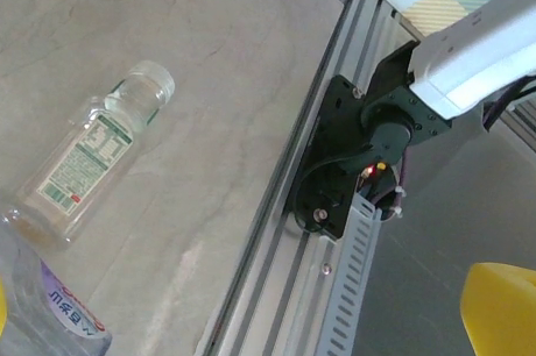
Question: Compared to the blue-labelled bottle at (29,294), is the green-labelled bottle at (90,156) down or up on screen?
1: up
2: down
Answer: 1

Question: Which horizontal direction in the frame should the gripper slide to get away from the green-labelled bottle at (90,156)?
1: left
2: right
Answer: 2

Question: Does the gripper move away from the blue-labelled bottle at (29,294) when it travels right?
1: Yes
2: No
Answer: 1

